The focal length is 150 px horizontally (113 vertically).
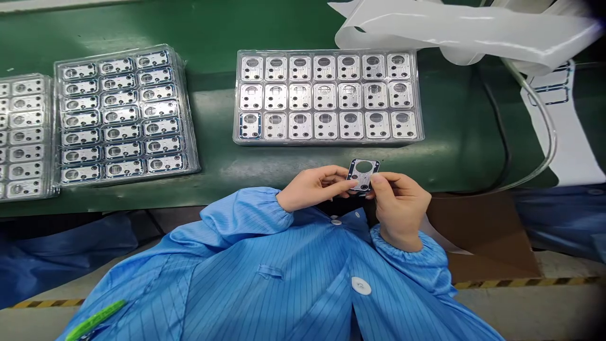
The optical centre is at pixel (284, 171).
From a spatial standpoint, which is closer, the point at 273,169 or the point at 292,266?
the point at 292,266

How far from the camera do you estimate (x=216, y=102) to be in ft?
0.963

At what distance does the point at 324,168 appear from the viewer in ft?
0.711

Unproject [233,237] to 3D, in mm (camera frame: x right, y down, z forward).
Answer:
(-70, 122, 209)

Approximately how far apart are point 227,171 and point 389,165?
29.8 centimetres

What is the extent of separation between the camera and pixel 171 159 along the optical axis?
26.3cm

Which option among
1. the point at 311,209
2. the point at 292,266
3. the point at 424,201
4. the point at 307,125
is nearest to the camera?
the point at 292,266

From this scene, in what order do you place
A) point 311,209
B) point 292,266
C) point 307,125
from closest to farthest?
1. point 292,266
2. point 307,125
3. point 311,209

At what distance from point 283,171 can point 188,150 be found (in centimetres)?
17.6

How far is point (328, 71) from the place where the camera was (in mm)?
274

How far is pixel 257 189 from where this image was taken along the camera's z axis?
245 mm

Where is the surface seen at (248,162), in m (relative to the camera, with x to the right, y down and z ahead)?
(-0.066, -0.022, 0.284)

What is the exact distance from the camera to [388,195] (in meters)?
0.199

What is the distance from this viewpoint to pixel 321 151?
0.925ft

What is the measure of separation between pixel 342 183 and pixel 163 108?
351 mm

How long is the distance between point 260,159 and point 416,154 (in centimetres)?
28.7

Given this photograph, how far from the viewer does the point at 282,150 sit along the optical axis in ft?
0.930

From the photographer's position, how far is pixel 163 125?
26.9 cm

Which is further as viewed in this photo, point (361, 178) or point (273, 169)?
point (273, 169)

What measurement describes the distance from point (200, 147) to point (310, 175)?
0.221 m

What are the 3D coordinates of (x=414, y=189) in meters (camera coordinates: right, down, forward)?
(0.170, 0.030, 0.196)

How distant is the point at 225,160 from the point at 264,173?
80 millimetres

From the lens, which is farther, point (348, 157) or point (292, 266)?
point (348, 157)
